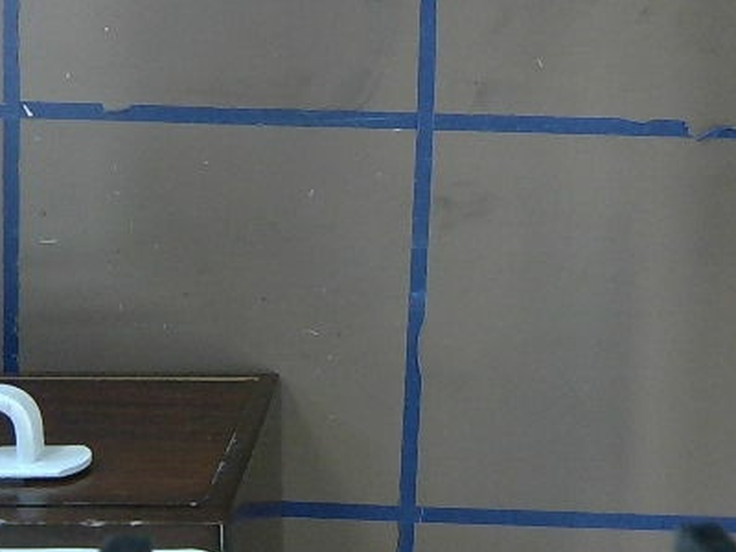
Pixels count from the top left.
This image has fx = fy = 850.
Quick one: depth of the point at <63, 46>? 0.491 m from the camera.
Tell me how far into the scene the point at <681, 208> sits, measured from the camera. 0.508 m, roughly.
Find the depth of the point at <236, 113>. The camera is 0.497 m from the point at <236, 113>.
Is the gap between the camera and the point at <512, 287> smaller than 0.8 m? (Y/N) Y
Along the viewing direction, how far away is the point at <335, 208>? Estimated at 0.506 m.
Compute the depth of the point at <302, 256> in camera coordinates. Around 0.510 m.
